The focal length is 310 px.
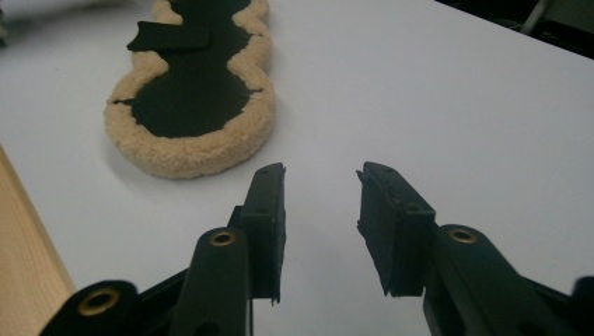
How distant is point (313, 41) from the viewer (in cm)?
34.5

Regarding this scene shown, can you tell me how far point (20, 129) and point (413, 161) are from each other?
1.049ft

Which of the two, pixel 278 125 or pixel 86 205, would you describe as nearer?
pixel 86 205

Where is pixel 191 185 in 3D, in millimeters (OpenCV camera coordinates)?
(-76, 13, 219)

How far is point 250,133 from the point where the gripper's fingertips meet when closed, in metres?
0.115

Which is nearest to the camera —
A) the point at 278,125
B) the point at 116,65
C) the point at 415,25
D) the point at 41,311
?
the point at 41,311

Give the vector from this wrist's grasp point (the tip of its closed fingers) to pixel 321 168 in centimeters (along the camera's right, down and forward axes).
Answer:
(1.0, -0.6, 12.1)

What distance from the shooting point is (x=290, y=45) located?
1.107ft

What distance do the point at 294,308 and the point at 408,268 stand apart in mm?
112

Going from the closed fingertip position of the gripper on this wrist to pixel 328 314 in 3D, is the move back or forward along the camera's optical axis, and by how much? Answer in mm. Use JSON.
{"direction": "forward", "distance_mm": 56}

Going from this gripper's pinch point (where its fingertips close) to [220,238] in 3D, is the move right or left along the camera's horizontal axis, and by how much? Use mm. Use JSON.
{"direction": "left", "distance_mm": 27}

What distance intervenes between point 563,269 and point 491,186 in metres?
0.066

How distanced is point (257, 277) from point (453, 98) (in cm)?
28.4

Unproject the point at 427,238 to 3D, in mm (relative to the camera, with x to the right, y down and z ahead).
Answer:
(32, 17, 74)

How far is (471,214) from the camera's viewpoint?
0.212 meters

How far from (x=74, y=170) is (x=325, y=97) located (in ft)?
0.696

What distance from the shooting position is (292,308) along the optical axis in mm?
170

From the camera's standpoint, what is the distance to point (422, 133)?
0.852 ft

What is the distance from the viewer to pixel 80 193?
0.211 m

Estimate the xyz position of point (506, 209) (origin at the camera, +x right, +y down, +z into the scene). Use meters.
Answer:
(0.150, 0.030, 0.216)

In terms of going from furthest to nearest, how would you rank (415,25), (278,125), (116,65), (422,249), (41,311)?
(415,25)
(116,65)
(278,125)
(41,311)
(422,249)

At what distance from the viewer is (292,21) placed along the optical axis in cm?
37.1

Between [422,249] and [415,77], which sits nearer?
[422,249]

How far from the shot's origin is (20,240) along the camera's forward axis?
209 mm

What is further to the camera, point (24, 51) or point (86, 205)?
point (24, 51)

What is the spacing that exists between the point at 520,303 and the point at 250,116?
194mm

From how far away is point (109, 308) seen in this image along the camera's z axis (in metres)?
0.054
